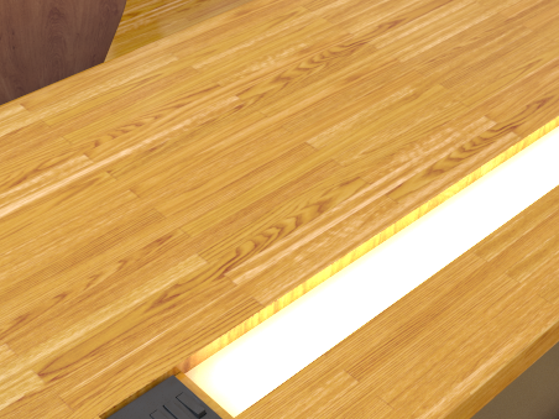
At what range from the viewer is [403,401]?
3.78ft

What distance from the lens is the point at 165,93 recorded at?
5.11 feet

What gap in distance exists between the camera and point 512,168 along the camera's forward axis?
4.91 ft

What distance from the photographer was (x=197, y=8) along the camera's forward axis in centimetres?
292

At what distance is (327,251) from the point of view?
52.0 inches

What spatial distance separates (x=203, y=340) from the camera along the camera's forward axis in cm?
121

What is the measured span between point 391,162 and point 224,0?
5.29ft

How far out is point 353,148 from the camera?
1479 mm

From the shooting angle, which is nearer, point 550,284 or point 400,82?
point 550,284

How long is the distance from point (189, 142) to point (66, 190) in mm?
182

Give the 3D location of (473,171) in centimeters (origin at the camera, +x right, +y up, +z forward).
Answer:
(26, 5, 145)

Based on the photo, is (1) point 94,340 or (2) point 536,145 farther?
(2) point 536,145

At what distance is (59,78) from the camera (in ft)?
5.69

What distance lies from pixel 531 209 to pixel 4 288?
653 mm

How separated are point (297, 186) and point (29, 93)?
1.72 feet

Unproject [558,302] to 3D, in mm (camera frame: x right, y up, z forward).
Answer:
(326, -108, 1271)

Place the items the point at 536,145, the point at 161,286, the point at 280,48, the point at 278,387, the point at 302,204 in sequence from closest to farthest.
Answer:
the point at 278,387
the point at 161,286
the point at 302,204
the point at 536,145
the point at 280,48

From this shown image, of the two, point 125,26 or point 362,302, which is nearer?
point 362,302

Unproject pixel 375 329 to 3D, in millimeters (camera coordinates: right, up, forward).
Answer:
(107, -133, 1227)

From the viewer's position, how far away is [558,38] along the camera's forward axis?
1.73 meters

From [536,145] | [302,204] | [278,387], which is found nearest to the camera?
[278,387]

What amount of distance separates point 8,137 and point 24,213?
0.16m

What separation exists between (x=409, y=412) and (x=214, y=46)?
2.39 feet
